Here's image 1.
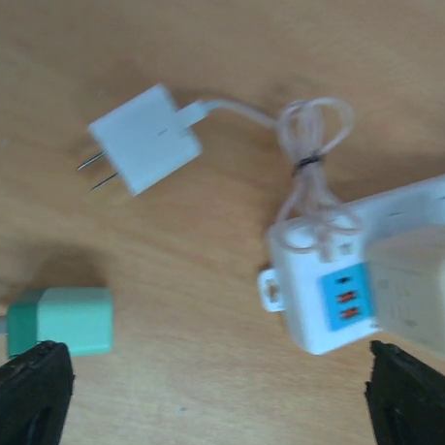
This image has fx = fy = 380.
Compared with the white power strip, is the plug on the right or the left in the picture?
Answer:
Left.
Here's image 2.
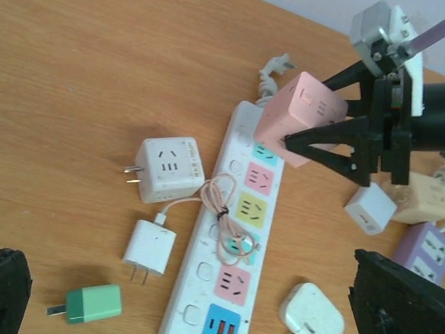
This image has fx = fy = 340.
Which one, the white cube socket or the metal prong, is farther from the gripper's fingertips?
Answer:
The white cube socket.
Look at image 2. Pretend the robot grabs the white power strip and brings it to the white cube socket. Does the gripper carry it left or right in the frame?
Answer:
Right.
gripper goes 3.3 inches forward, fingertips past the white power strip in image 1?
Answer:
No.
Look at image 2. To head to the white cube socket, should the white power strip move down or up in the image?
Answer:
Up.
